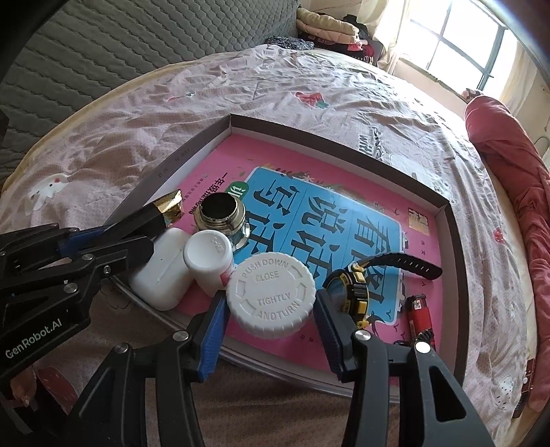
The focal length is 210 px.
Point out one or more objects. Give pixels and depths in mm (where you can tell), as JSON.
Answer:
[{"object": "box lid", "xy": [457, 240]}, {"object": "red lighter", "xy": [421, 315], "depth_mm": 131}, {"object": "open glass bottle", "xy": [223, 218]}, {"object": "big white child-proof cap", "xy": [271, 295], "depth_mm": 107}, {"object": "white rounded case", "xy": [161, 268], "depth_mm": 122}, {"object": "small white pill bottle", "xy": [208, 259], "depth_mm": 103}]

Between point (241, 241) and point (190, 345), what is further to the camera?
point (241, 241)

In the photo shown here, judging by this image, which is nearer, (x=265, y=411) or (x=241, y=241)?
(x=265, y=411)

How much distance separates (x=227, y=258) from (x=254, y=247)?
5.6 centimetres

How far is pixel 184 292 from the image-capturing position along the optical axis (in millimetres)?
127

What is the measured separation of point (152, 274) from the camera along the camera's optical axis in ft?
0.390

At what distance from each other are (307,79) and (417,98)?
2.153ft

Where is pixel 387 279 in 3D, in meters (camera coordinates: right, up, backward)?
(0.097, -0.033, -0.159)

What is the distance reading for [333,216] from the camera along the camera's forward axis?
188 mm

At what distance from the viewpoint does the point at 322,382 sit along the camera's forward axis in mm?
110

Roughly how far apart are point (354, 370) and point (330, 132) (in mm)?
321

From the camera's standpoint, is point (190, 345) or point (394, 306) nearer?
point (190, 345)

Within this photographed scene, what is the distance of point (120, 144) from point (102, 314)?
207 millimetres

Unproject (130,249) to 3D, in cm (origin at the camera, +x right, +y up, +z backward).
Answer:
(-8.4, -0.5, -10.5)

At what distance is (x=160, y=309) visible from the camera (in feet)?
0.374

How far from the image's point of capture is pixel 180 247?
131 millimetres

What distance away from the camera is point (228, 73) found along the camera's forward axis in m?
0.389

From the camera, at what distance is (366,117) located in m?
0.346
